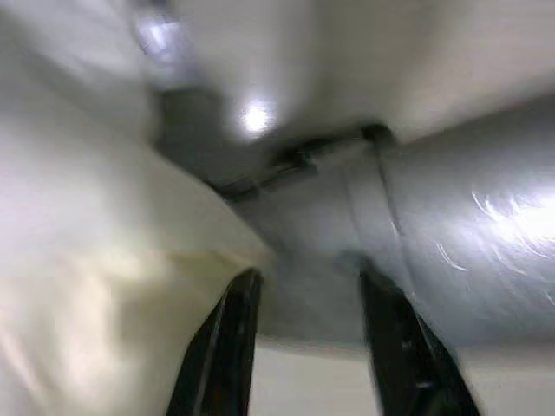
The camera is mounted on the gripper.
Along the viewing direction, how far away is the point at x=525, y=268? I need it in centimeters. Don't use digits.
Ten centimetres.
The point at x=234, y=354 and the point at x=170, y=247: which of them is farther from the lens?
The point at x=170, y=247.
Looking at this photo, what's the depth of the point at x=175, y=291? I need it in centimeters. Don't use digits.
Eleven centimetres.
